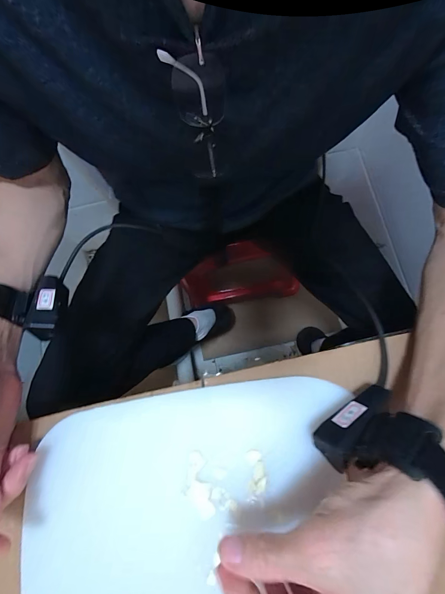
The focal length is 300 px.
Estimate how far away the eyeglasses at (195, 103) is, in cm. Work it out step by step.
Opposite edges: (163, 48), (206, 181)
True span ≈ 12.4 cm
Span in pixels = √((206 − 163)² + (181 − 48)²) = 140 px
Distance = focal length × true span / span in pixels = 300 × 12.4 / 140 = 26.6 cm
